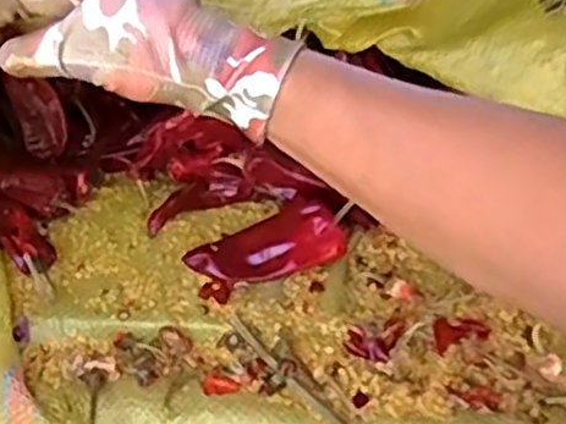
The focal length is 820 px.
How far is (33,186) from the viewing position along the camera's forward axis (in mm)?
514

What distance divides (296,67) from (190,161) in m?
0.207

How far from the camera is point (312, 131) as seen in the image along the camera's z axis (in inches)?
14.23

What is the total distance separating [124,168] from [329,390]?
231 millimetres

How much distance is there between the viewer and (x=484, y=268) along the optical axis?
352 millimetres

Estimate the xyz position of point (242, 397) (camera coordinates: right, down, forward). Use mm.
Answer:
(-23, 99, 437)

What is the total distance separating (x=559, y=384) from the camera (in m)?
0.465

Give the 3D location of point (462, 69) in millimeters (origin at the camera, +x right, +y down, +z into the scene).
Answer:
(106, -89, 550)

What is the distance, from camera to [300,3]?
47.1cm

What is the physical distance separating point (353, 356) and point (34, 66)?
0.229 metres

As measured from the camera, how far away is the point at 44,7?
0.355m

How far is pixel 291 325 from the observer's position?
0.475 m

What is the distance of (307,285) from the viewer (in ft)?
1.646

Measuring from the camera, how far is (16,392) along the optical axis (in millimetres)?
417

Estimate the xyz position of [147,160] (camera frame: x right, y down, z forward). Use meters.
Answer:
(-0.091, -0.034, 0.535)
